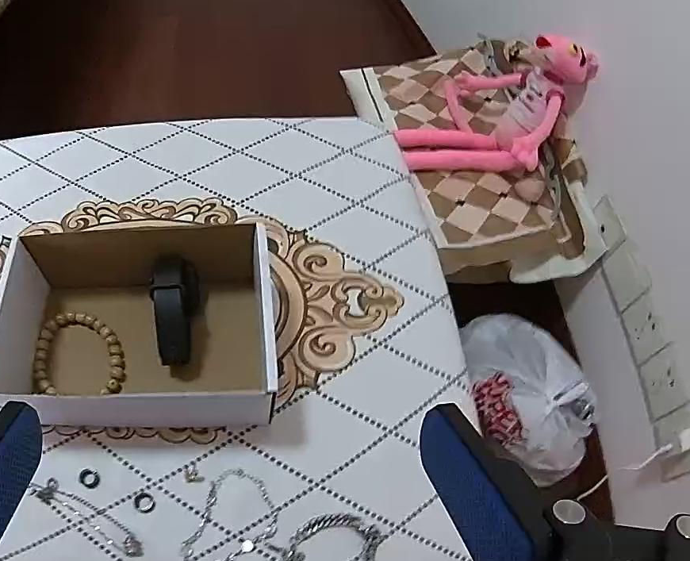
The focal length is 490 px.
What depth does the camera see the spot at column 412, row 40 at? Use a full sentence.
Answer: The z-distance from the camera to the spot at column 412, row 40 is 145 cm.
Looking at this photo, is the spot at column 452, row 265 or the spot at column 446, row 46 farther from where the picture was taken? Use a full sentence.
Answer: Of the pair the spot at column 452, row 265 and the spot at column 446, row 46, the one farther out is the spot at column 446, row 46.
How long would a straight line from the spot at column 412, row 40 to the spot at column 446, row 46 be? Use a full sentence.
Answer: Taking depth into account, the spot at column 412, row 40 and the spot at column 446, row 46 are 26 cm apart.
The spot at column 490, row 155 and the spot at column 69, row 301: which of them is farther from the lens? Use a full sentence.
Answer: Measured from the camera, the farther of the spot at column 490, row 155 and the spot at column 69, row 301 is the spot at column 490, row 155.
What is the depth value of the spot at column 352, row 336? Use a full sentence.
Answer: The depth of the spot at column 352, row 336 is 37 cm.
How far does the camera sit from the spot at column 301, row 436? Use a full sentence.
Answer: The z-distance from the camera to the spot at column 301, row 436 is 32 cm.
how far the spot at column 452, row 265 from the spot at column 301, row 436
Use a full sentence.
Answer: Going straight from the spot at column 452, row 265 to the spot at column 301, row 436 covers 48 cm.
